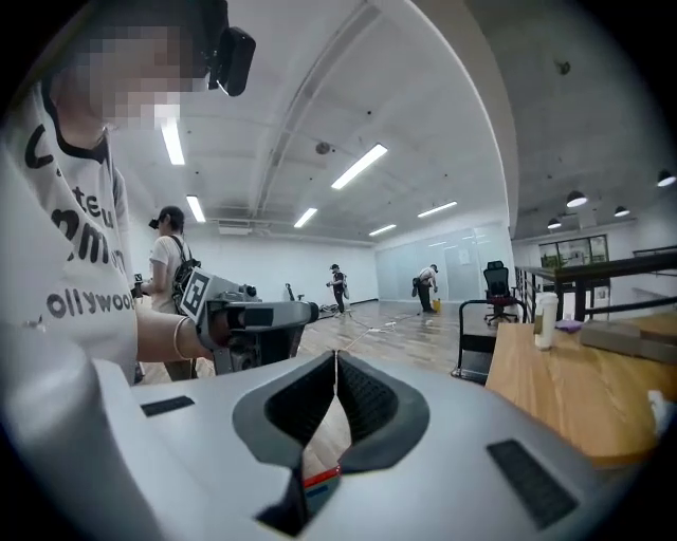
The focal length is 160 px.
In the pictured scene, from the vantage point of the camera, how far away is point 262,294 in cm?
446.2

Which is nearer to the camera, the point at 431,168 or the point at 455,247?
the point at 431,168

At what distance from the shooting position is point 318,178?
333.1 centimetres

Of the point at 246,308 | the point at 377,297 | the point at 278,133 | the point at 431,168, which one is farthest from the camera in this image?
the point at 377,297

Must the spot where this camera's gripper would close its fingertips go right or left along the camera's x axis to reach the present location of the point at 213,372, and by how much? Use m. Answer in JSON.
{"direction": "left", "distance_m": 1.596}

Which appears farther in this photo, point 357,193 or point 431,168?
point 357,193

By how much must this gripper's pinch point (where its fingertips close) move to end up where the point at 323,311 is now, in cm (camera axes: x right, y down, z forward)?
(-55.2, 126.0, 521.1)

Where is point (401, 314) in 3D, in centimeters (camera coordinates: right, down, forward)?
(161.7, 109.5, 395.7)

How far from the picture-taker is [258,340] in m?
0.192

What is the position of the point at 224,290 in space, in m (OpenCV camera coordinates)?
(-0.154, 0.023, 0.187)

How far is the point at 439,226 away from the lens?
4.619m

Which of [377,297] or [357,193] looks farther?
[377,297]

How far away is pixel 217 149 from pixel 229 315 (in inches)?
134.33

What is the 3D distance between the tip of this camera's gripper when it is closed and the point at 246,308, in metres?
0.109

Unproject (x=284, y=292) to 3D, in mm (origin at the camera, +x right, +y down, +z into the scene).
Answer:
(-1731, 610, 4799)

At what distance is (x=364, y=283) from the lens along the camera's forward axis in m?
6.291

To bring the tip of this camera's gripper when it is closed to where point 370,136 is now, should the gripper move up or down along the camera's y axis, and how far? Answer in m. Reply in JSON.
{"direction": "up", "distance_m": 2.500}

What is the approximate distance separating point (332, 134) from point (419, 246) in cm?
436.7

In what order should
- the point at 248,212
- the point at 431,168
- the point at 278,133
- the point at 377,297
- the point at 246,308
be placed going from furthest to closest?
the point at 377,297, the point at 248,212, the point at 431,168, the point at 278,133, the point at 246,308

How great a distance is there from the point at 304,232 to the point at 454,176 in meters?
4.717

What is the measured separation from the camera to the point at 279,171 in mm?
2895

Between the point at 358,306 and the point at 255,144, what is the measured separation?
5460mm

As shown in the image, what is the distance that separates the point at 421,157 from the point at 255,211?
14.126 ft

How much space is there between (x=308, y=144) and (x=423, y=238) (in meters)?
4.486

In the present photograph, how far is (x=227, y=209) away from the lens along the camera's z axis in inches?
145.27

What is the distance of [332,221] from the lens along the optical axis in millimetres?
5539

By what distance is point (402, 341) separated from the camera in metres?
2.294
